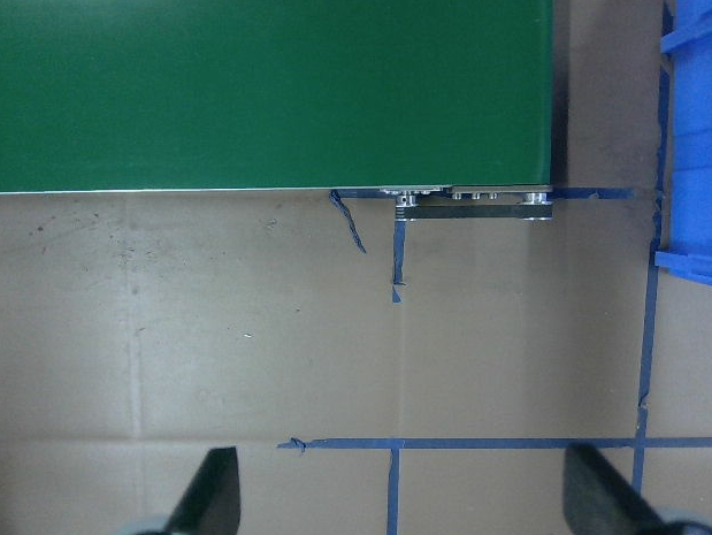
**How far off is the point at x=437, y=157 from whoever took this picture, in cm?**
41.6

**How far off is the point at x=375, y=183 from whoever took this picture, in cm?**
41.7

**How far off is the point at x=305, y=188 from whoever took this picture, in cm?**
41.8

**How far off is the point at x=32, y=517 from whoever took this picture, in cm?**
52.5

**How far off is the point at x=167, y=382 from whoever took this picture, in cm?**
51.0

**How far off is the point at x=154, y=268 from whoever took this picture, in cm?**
49.7

